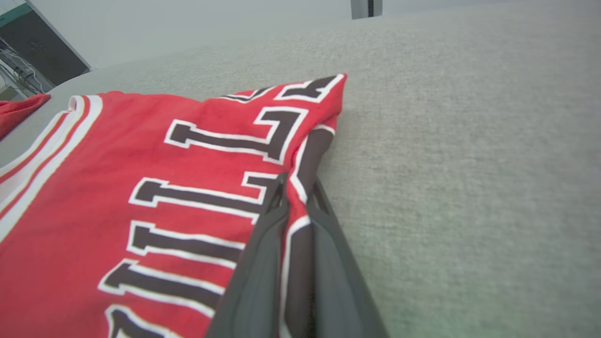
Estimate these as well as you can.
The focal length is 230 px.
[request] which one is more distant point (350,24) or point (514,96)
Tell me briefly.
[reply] Point (350,24), I'd say.
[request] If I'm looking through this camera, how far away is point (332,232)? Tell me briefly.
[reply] The camera is 6.9 cm from point (332,232).
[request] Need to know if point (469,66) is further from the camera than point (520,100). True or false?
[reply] True
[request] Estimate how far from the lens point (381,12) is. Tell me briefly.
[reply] Close to 48.2 cm.
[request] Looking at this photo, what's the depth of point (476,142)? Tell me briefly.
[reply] Point (476,142) sits about 10.4 cm away.
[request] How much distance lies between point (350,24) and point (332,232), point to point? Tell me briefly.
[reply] About 23.6 cm, straight-line.
